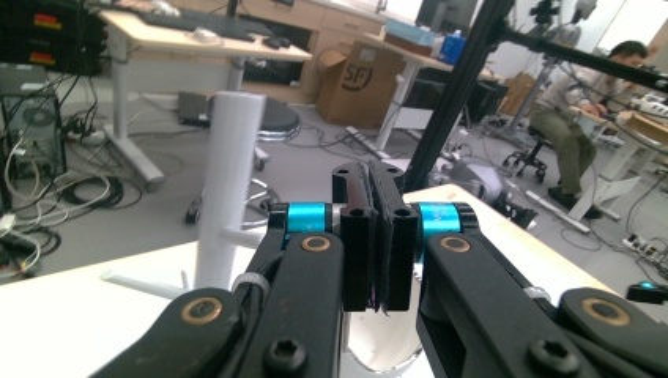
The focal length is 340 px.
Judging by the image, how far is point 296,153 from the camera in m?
2.15

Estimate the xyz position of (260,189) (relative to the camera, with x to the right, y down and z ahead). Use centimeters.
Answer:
(-34.6, 0.3, 160.9)

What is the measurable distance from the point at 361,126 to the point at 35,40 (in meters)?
2.17

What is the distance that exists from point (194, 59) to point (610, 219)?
329.3cm

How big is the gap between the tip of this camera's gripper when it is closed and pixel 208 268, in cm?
10.5

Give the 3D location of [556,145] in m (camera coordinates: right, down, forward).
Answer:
(1.781, -0.349, 2.718)

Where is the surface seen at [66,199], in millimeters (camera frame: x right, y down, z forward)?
(-990, 37, 1255)

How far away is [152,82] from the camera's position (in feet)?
5.43

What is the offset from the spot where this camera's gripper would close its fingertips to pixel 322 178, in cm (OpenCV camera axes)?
(-8.0, -6.8, 186.8)

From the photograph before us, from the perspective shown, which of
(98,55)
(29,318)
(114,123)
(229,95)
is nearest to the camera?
(229,95)

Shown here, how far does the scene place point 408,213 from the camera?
0.08 meters

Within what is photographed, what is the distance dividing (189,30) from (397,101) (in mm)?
1420

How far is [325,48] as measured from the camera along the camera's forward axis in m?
2.63

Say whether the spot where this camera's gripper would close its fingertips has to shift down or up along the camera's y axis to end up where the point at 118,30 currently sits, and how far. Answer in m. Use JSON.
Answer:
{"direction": "up", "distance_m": 0.523}

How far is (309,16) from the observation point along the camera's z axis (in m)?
2.45

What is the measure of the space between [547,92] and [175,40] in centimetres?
284.9

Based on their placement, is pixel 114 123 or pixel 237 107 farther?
pixel 114 123

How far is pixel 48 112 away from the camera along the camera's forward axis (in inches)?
48.30

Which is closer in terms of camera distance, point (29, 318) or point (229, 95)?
point (229, 95)

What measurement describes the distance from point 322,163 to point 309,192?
0.38 meters

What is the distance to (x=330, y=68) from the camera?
2658 millimetres

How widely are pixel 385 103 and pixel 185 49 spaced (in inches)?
73.27

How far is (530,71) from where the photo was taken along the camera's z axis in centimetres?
440.0

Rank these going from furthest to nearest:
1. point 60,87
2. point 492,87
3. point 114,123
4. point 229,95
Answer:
point 492,87 > point 60,87 > point 114,123 > point 229,95

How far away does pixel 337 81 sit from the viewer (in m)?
2.59

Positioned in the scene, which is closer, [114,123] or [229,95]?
[229,95]

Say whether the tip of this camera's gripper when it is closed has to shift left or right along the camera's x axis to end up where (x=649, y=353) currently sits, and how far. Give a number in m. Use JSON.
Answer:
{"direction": "right", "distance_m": 0.035}
